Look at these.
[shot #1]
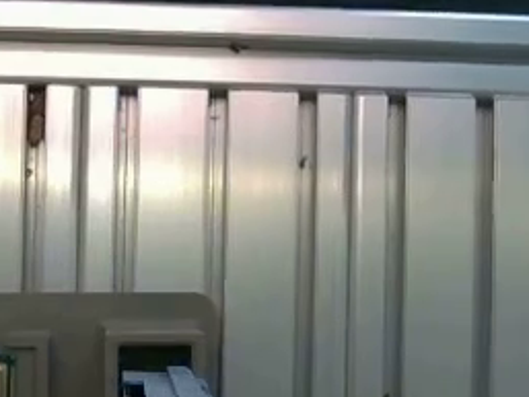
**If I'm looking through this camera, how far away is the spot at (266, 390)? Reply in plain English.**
The camera sees the spot at (266, 390) at a depth of 35.7 cm.

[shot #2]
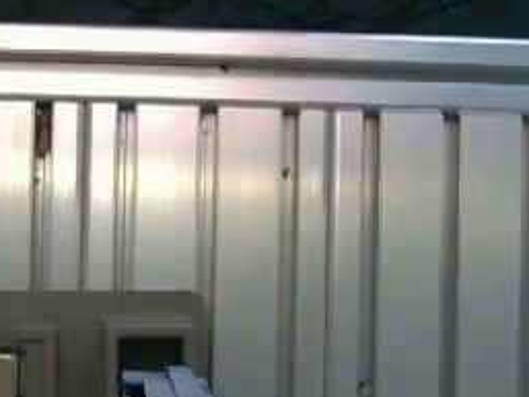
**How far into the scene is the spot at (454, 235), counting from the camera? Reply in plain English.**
The camera sees the spot at (454, 235) at a depth of 42.1 cm.

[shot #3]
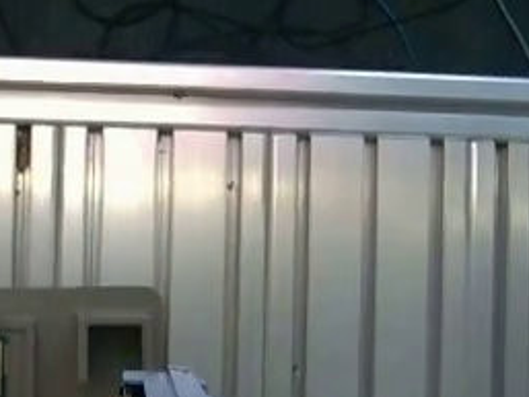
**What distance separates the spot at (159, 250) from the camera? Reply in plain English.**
Along the camera's viewing axis, the spot at (159, 250) is 45.9 cm out.

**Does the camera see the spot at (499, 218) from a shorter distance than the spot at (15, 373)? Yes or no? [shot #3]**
no

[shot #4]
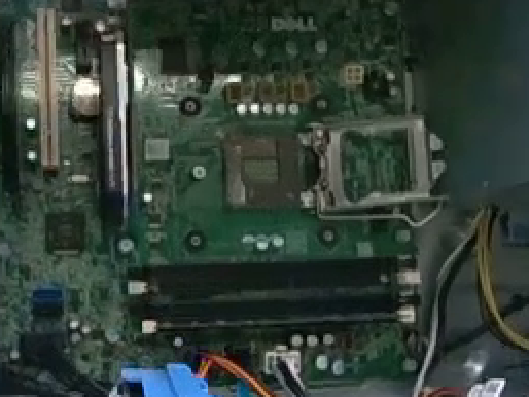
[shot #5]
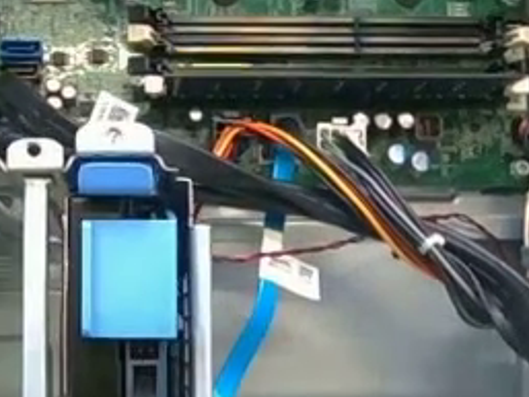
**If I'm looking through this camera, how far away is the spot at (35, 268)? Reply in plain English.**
The depth of the spot at (35, 268) is 17.6 cm.

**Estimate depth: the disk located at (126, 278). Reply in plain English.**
The depth of the disk located at (126, 278) is 17.6 cm.

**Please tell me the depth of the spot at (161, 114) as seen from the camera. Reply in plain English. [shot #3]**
The camera is separated from the spot at (161, 114) by 46.4 cm.

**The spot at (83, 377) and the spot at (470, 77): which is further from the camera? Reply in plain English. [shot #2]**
Of the two, the spot at (83, 377) and the spot at (470, 77), the farther is the spot at (470, 77).

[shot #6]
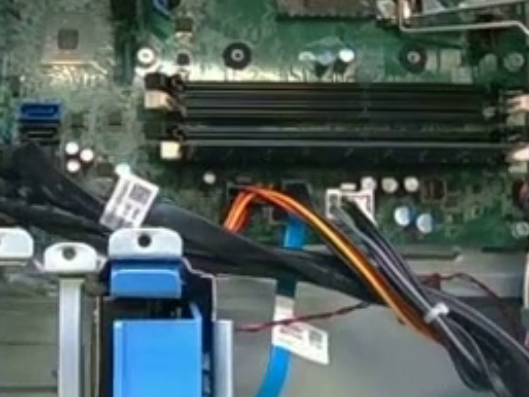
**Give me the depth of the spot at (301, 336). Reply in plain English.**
In camera coordinates, the spot at (301, 336) has a depth of 29.3 cm.

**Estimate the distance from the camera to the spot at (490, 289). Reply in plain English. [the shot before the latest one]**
From where the picture was taken, the spot at (490, 289) is about 27.6 cm away.

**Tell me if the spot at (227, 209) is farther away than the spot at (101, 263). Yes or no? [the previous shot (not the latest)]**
yes

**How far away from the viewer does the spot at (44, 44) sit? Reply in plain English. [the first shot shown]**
Measured from the camera, the spot at (44, 44) is 36.0 cm away.

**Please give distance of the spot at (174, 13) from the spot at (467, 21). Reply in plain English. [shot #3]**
Taking depth into account, the spot at (174, 13) and the spot at (467, 21) are 48.7 cm apart.

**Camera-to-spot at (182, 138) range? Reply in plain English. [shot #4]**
The spot at (182, 138) appears at a camera distance of 45.5 cm.

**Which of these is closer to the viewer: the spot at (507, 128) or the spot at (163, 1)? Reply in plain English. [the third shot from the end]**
In the comparison between the spot at (507, 128) and the spot at (163, 1), the closer to the camera is the spot at (507, 128).

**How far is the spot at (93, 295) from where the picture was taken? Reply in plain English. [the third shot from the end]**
The depth of the spot at (93, 295) is 43.1 cm.

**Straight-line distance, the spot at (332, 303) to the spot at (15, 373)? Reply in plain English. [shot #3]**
The distance of the spot at (332, 303) from the spot at (15, 373) is about 18.3 cm.

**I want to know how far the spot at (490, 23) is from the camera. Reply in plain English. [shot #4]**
From where the picture was taken, the spot at (490, 23) is about 41.4 cm away.

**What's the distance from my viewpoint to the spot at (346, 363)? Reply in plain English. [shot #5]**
The spot at (346, 363) has a depth from the camera of 34.3 cm.

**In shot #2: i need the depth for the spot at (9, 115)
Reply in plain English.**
Relative to the camera, the spot at (9, 115) sits at a depth of 38.5 cm.

